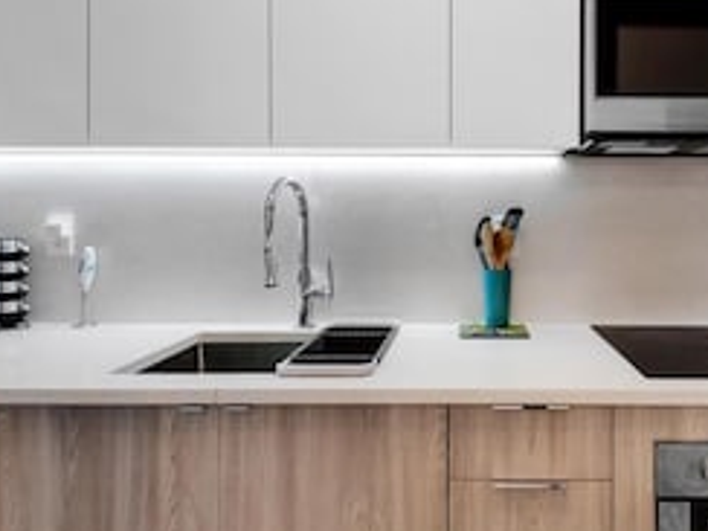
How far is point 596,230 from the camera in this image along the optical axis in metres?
2.57

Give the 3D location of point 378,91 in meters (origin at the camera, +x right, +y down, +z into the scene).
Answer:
(0.06, -0.41, 2.20)

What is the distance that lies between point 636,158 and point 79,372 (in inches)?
59.4

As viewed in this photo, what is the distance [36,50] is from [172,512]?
1.11 meters

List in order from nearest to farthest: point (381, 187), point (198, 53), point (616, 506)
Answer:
point (616, 506)
point (198, 53)
point (381, 187)

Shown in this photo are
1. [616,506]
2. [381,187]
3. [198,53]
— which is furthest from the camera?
[381,187]

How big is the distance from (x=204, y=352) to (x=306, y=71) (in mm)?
818

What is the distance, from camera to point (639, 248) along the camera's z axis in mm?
2556

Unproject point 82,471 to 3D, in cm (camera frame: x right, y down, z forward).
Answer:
(-51, 39, 192)

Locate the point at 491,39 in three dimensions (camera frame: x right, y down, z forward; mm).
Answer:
(327, -534, 2159)

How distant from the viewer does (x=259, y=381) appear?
189 cm

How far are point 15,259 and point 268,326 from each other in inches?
27.6

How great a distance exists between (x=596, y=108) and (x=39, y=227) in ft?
5.26

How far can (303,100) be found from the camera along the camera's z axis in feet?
7.28

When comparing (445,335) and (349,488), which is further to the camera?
(445,335)

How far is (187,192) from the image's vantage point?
271 cm

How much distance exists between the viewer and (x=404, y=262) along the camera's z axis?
2633mm

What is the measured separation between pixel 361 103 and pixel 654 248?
0.95 m

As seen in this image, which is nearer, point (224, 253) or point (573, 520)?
point (573, 520)

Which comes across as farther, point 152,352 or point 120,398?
point 152,352

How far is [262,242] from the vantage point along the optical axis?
2.69m

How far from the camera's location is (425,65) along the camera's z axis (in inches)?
85.8

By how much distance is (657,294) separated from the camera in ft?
8.38
